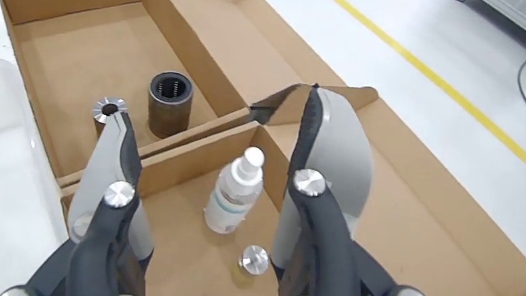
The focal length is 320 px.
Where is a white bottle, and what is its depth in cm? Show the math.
Pixel: (230, 193)
Edges: (216, 180), (257, 200)
Size in the image = √((257 - 216)² + (200 - 180)²) = 46 px
True size ≈ 4.0 cm
Depth = focal length × true size / size in the image = 320 × 4.0 / 46 = 27.8 cm
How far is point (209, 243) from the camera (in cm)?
33.7
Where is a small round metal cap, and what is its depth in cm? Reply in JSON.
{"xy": [255, 261], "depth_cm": 28.5}
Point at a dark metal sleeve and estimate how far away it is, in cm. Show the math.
Pixel: (170, 99)
Edges: (148, 104), (191, 104)
Size in the image = 191 - 148 = 43 px
True size ≈ 4.8 cm
Depth = focal length × true size / size in the image = 320 × 4.8 / 43 = 35.7 cm
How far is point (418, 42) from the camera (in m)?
1.898
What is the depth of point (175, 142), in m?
0.327
